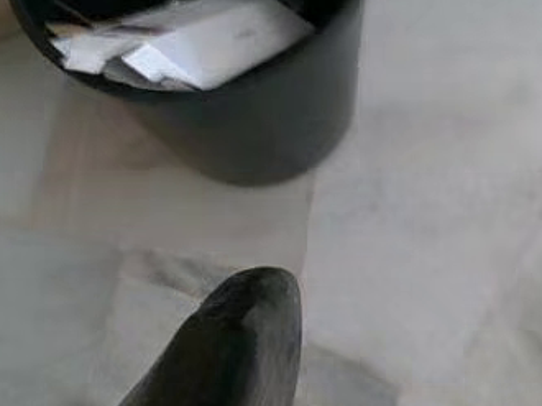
1. i need the depth for the trash seen at column 183, row 38
Answer in cm. A rough figure will do. Format: JSON
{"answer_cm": 58}
2. I'm wondering how far point column 161, row 50 is from the trash seen at column 183, row 38. Answer in cm. A rough figure will do. Format: JSON
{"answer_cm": 3}
3. Say the depth of point column 357, row 357. Answer in cm. A rough figure will do. Format: JSON
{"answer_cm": 70}
